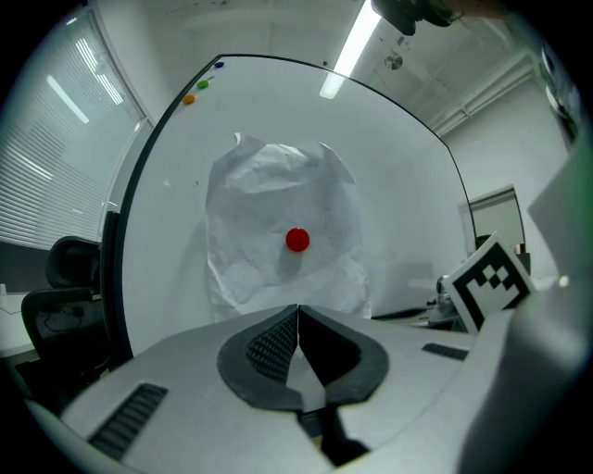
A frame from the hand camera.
At what distance from the camera does the spot at (407, 136) appear?
approximately 0.32 metres

Say which is nearer to the lens: the spot at (321, 119) or the spot at (353, 279).
the spot at (353, 279)

Estimate the depth separation of the spot at (355, 267) relative to the spot at (243, 301).
approximately 0.04 metres

What is the depth value of the spot at (291, 244)?
approximately 0.17 metres

what is distance of the spot at (385, 312) to the camera
approximately 0.19 metres

Checking: how far is the spot at (407, 136) from the spot at (243, 301)?
approximately 0.60 metres

